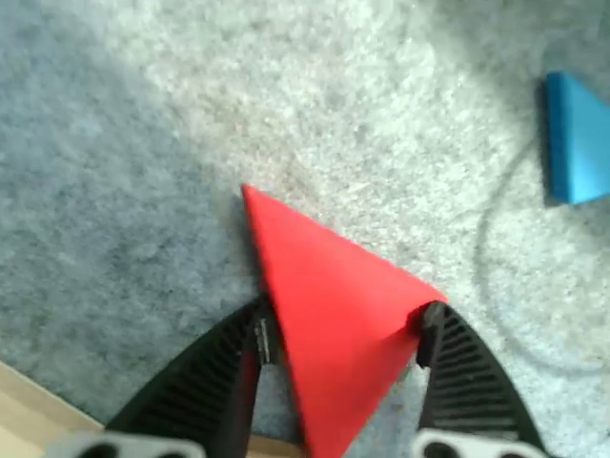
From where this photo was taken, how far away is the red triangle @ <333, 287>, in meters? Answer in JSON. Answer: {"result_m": 0.114}
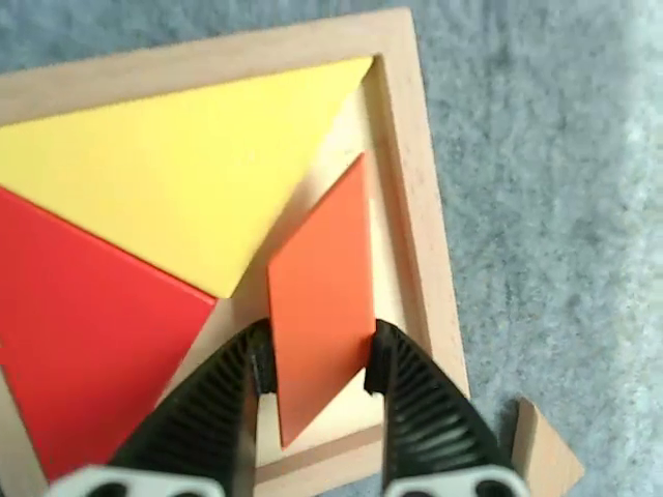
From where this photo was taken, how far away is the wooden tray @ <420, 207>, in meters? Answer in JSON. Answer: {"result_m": 0.127}
